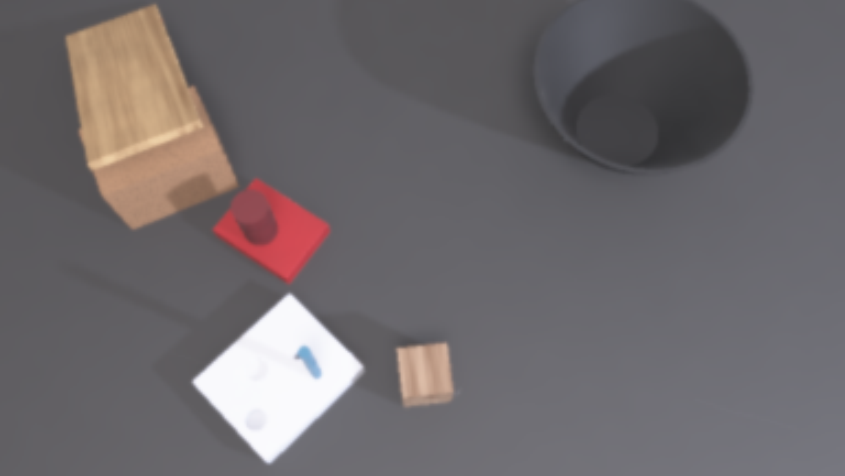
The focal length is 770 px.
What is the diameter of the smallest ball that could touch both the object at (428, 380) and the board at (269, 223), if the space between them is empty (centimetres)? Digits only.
10.3
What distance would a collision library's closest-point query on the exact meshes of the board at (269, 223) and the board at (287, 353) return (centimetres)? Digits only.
1.3
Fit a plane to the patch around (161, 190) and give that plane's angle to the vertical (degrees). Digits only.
0
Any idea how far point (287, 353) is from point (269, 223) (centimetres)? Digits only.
9.5
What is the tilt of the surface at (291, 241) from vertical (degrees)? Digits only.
90
